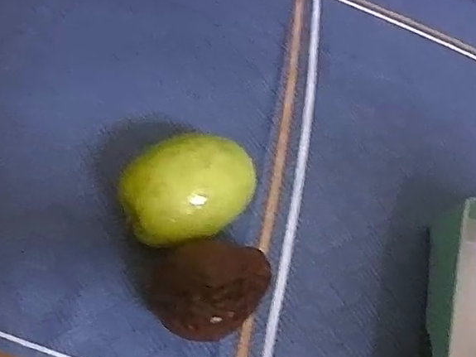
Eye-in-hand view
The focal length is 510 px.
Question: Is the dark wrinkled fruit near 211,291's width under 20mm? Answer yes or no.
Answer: No

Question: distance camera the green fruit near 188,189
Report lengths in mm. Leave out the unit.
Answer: 170

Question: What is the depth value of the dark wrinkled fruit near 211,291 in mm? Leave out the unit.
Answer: 162

